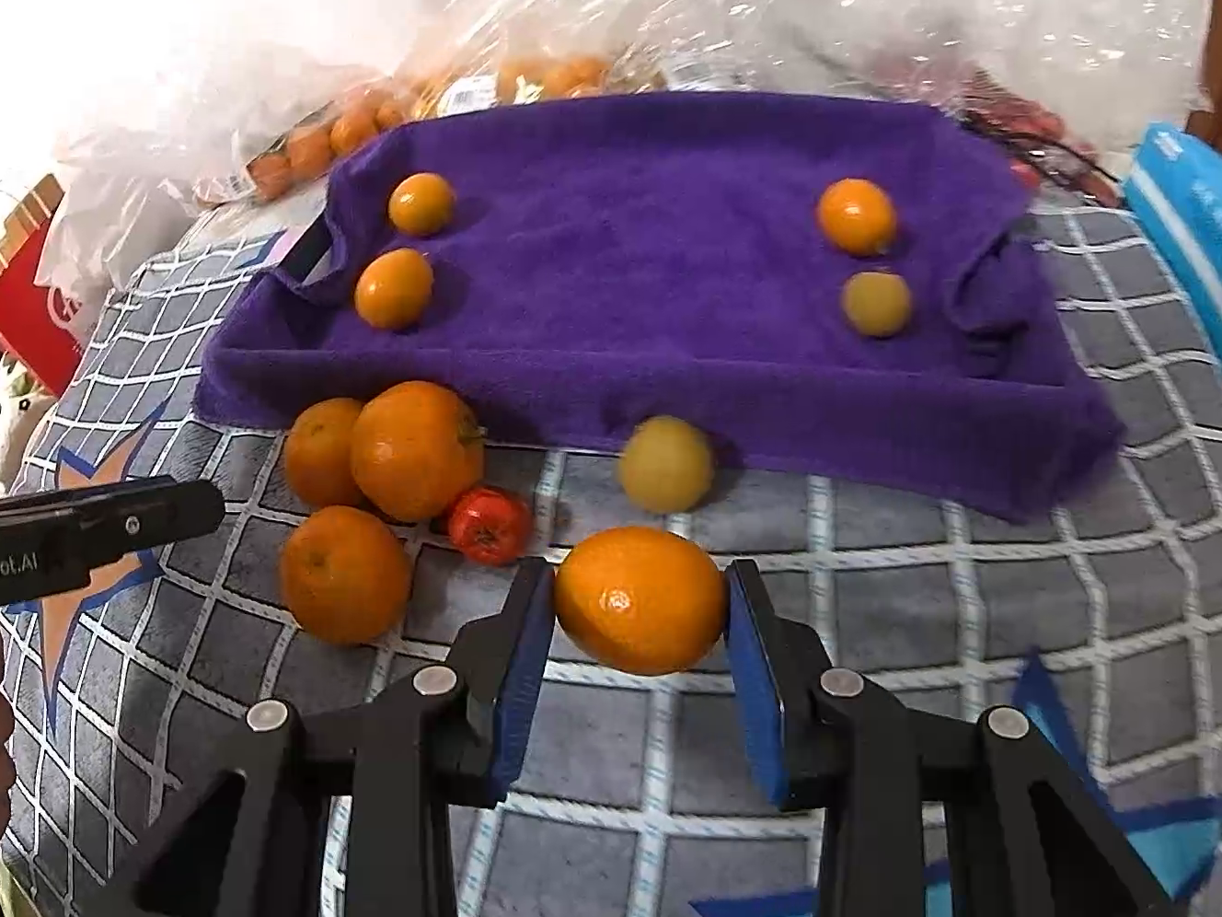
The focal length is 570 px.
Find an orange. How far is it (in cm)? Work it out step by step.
Position in the image: (639, 599)
Opposite edges: (555, 601), (726, 601)
Apparent size = 726 − 555 = 171 px
Physical size ≈ 3.4 cm
Distance from the camera = focal length × physical size ÷ apparent size = 570 × 3.4 ÷ 171 = 11.3 cm
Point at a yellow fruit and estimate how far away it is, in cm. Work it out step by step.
Position in the image: (665, 464)
Opposite edges: (645, 511), (689, 424)
Apparent size = √((689 − 645)² + (511 − 424)²) = 97 px
Physical size ≈ 2.7 cm
Distance from the camera = focal length × physical size ÷ apparent size = 570 × 2.7 ÷ 97 = 15.9 cm
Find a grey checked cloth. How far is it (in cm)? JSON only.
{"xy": [1089, 634], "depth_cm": 11.7}
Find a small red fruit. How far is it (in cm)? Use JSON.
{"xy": [490, 526], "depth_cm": 15.6}
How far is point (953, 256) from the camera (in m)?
0.19
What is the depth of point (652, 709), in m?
0.13
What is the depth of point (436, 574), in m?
0.17
